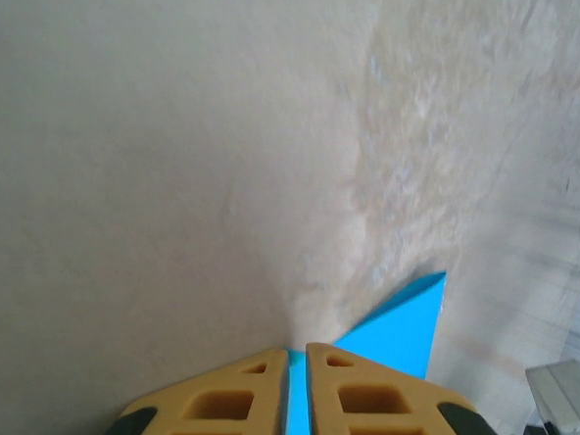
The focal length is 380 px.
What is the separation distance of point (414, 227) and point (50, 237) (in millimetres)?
102

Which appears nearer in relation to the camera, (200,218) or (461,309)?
(200,218)

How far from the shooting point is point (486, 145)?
145mm

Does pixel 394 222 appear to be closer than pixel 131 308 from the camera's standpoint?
No

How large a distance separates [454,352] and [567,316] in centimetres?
46.0

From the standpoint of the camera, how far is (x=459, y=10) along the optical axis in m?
0.10

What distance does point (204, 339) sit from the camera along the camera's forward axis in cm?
7.4

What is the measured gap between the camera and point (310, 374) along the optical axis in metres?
0.08

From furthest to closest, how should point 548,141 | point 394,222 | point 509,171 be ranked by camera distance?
point 548,141
point 509,171
point 394,222

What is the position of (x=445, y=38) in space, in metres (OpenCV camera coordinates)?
(0.042, -0.049, 0.104)

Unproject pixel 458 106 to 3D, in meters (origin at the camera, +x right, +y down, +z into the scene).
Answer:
(0.053, -0.035, 0.120)

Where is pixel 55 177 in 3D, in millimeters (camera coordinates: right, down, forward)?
(-30, -5, 49)

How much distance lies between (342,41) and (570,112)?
208 millimetres

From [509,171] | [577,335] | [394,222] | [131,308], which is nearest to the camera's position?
[131,308]

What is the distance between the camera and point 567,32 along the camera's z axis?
174mm

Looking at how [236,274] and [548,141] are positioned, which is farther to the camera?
[548,141]

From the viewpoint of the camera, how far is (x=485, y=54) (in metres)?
0.12

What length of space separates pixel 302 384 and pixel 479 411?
25.6 cm

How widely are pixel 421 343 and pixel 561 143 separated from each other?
6.67 inches

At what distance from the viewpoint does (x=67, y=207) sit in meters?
0.05

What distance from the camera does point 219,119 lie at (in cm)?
6.3

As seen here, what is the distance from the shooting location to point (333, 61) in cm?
7.7

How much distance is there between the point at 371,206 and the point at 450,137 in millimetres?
42
